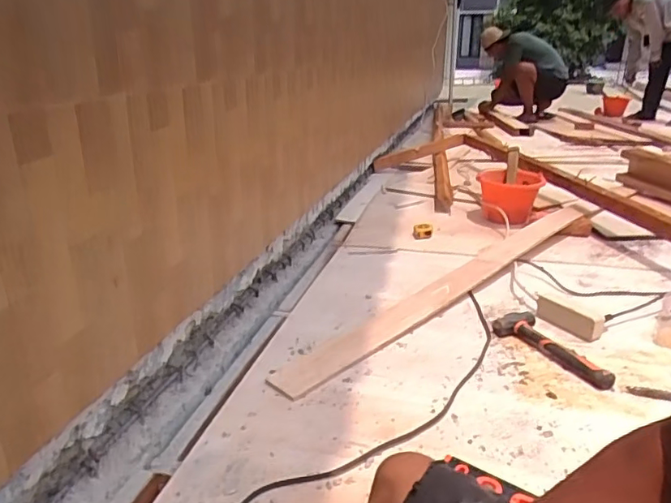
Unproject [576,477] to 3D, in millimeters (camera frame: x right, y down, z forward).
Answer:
(195, 183, 437)

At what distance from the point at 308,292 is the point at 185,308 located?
18.80 inches

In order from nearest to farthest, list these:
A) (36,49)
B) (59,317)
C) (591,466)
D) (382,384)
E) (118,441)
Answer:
(591,466)
(36,49)
(59,317)
(118,441)
(382,384)

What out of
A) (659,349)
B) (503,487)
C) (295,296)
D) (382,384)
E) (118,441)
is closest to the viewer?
(503,487)

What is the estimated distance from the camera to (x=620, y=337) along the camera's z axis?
3.947 ft

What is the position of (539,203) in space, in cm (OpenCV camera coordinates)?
(74.0, -17.5, 195.5)

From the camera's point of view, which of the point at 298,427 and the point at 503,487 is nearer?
the point at 503,487

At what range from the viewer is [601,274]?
1.50 meters

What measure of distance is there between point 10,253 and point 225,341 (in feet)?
2.14

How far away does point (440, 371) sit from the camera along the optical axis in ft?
3.61

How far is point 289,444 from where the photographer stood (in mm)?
899

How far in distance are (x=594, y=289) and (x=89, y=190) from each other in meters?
1.26

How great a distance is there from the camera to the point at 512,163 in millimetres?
1955

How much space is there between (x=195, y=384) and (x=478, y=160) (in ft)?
6.98

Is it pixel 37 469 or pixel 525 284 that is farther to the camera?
pixel 525 284

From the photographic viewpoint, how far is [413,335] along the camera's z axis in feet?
4.00

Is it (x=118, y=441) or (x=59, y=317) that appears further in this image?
(x=118, y=441)

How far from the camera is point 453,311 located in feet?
4.29

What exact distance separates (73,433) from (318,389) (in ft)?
1.47

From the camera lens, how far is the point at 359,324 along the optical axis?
1252 millimetres

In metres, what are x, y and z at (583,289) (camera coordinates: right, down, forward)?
(0.662, 0.101, 1.439)

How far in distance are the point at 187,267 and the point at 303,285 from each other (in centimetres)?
53.7

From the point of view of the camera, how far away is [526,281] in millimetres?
1464
